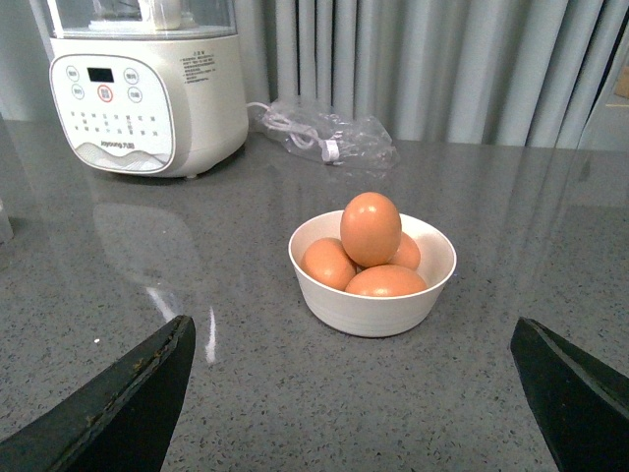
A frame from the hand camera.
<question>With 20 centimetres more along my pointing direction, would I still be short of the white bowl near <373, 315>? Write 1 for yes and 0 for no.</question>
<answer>0</answer>
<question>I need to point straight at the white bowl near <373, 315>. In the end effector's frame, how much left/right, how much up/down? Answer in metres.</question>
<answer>0.028 to the right / 0.090 down</answer>
